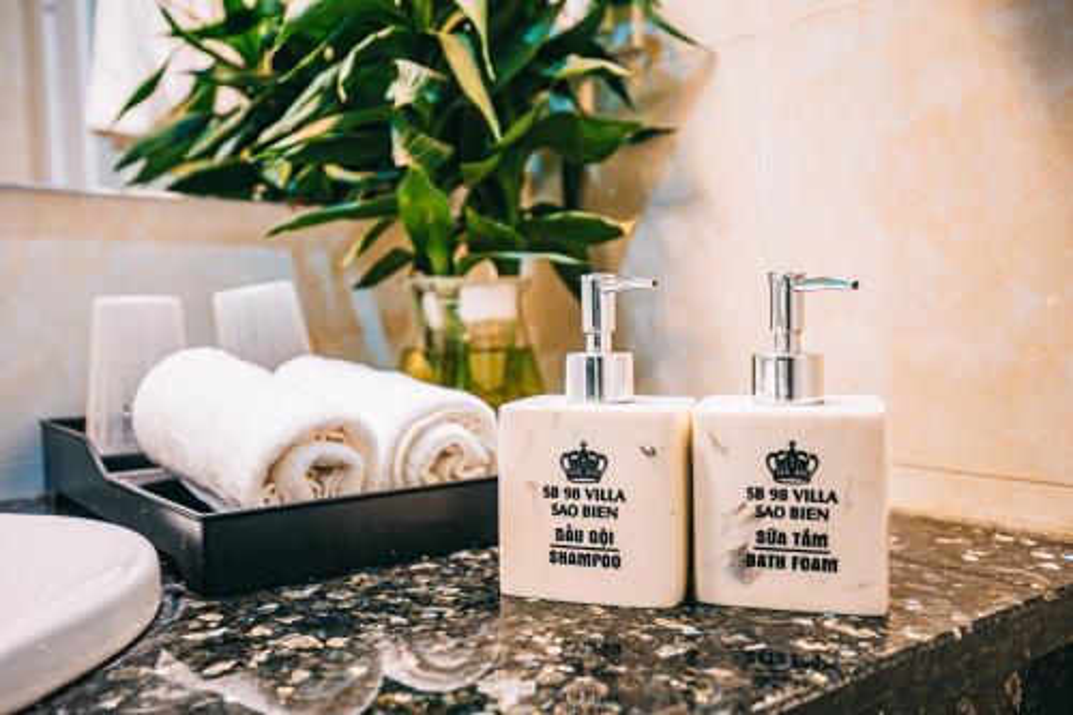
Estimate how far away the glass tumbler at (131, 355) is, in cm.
80.9
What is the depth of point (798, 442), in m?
0.506
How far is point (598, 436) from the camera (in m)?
0.529
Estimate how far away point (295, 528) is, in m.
0.597
